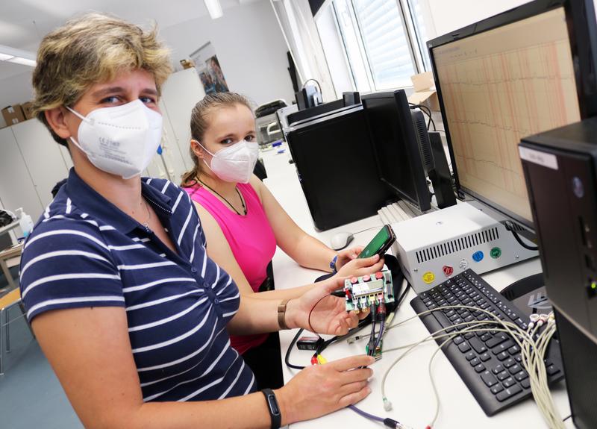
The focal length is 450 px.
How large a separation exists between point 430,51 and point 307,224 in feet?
3.44

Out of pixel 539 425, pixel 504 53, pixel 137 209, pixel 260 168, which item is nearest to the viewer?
pixel 539 425

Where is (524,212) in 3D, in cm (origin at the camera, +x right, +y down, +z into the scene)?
(40, 0, 81)

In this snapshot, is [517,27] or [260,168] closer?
[517,27]

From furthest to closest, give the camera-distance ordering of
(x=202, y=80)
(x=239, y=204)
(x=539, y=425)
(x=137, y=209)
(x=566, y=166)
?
1. (x=202, y=80)
2. (x=239, y=204)
3. (x=137, y=209)
4. (x=539, y=425)
5. (x=566, y=166)

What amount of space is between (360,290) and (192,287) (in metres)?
0.35

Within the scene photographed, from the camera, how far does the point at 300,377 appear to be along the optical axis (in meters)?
0.83

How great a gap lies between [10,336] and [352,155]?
3.80m

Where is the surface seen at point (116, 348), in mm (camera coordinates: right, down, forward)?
(-298, 219, 741)

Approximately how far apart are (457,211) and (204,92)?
722 centimetres

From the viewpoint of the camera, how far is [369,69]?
4.98 m

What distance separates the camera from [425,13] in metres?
1.94

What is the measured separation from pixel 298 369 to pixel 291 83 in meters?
7.84

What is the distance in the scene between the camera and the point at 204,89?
7.52 metres

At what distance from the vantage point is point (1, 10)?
5.18 meters

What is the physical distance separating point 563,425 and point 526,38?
525 millimetres

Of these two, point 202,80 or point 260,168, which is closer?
point 260,168

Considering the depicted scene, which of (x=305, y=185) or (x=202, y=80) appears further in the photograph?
(x=202, y=80)

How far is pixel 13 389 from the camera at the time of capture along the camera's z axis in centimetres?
298

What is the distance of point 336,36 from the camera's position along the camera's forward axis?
575cm

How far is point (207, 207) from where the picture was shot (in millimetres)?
1457

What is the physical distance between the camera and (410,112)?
1236mm

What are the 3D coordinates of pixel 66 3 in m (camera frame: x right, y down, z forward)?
(-2.82, -2.57, 5.53)
